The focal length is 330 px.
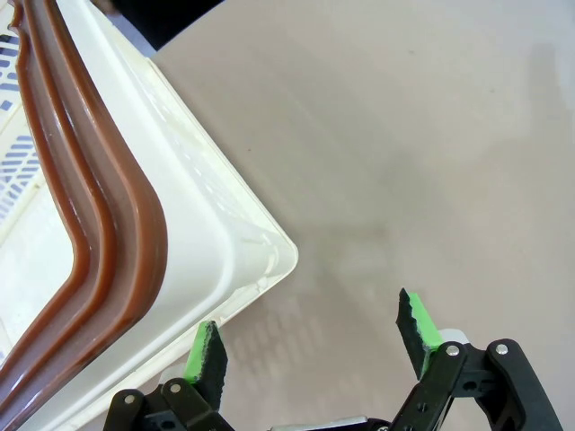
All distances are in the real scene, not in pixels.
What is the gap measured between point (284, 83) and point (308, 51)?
40 millimetres

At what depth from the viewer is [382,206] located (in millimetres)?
242

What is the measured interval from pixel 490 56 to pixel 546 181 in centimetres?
12.8

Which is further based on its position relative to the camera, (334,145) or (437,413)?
(334,145)

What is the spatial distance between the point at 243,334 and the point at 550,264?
267 millimetres

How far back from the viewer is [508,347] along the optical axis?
0.086m

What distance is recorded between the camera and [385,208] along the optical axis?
0.793 ft

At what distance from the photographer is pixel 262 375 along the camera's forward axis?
9.54 inches

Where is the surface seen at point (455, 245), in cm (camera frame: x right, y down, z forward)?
(12.9, 1.9, 23.0)

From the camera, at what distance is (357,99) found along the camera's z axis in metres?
0.254

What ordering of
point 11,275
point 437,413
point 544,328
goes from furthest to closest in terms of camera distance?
point 11,275, point 544,328, point 437,413

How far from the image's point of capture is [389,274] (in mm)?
236

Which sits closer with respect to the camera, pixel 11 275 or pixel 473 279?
pixel 473 279

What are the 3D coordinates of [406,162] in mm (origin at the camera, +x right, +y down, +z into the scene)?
(92, -46, 243)

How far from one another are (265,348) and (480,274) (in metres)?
0.180

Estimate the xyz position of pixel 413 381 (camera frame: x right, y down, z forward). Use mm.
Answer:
(99, 127, 223)

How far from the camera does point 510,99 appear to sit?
0.233 metres

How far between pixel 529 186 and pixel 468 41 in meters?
0.146

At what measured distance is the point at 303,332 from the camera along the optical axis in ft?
0.792

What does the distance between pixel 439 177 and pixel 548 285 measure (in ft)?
0.456

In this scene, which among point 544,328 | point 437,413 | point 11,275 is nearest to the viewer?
point 437,413

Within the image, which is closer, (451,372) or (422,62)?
(451,372)

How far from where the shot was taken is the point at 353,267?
241 millimetres
